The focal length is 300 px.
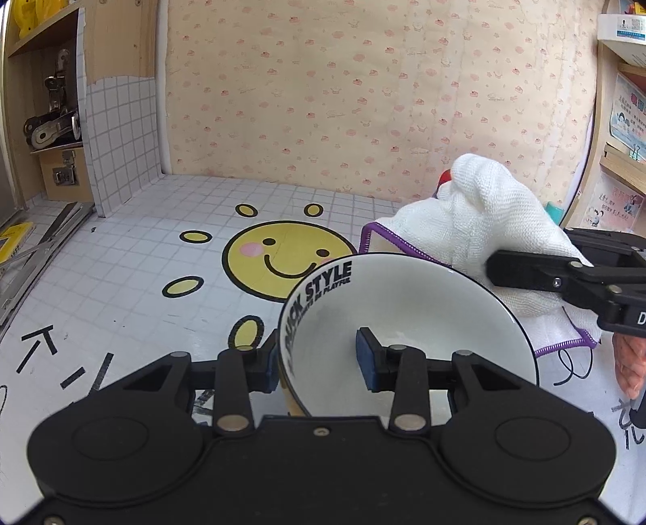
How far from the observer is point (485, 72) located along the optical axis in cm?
26.0

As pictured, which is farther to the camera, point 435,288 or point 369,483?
point 435,288

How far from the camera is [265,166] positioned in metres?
0.382

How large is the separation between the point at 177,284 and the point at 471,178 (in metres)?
0.214

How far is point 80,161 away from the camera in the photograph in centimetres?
27.6

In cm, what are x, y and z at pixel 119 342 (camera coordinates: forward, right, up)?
(16.3, -13.4, -5.2)

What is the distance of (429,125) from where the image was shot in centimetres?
31.6

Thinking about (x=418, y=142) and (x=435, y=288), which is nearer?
(x=435, y=288)

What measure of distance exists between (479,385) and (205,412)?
0.134 metres

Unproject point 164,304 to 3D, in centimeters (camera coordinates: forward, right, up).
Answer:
(19.6, -11.3, -2.9)

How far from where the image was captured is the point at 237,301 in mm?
210

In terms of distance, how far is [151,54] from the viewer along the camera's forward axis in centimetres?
27.6

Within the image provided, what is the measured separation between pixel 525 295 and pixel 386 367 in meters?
0.091

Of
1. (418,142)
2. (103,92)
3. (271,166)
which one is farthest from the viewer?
(271,166)

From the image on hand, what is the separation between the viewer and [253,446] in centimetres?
5.2

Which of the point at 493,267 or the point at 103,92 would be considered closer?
the point at 493,267

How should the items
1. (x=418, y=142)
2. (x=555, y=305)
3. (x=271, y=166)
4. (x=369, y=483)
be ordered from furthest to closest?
(x=271, y=166) → (x=418, y=142) → (x=555, y=305) → (x=369, y=483)

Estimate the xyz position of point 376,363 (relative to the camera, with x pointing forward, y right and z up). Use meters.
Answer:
(0.103, 0.020, -0.036)

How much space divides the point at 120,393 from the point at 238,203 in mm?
295

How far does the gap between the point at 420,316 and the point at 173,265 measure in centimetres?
19.6

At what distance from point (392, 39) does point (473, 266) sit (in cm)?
27.6

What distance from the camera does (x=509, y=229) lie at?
123mm

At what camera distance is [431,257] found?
0.503 feet
